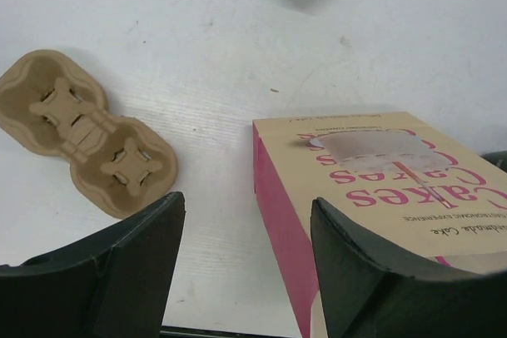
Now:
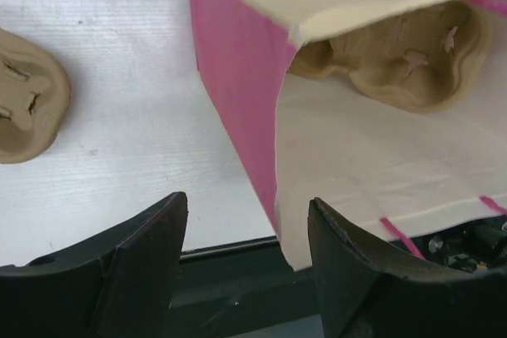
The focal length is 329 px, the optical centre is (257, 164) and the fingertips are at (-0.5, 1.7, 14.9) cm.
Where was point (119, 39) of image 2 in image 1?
[216, 146]
